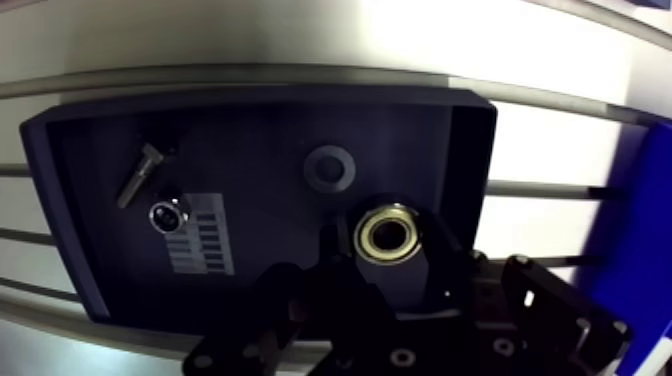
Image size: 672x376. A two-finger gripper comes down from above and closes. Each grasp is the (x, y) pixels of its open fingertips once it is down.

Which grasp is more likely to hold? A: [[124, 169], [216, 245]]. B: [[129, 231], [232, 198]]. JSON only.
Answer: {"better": "B", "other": "blocked"}

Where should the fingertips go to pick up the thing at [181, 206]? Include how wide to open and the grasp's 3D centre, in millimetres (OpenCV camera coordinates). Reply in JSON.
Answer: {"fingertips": [[138, 221], [212, 197]], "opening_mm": 46, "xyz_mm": [-73, 9, 180]}

